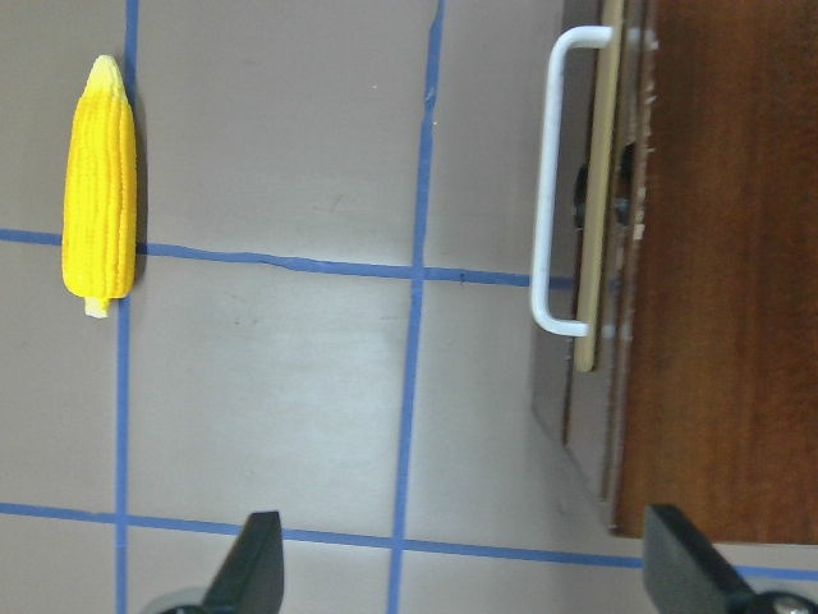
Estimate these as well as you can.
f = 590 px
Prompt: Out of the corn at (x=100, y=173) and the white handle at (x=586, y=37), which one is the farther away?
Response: The corn, I'd say.

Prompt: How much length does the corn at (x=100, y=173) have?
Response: 20 centimetres or so.

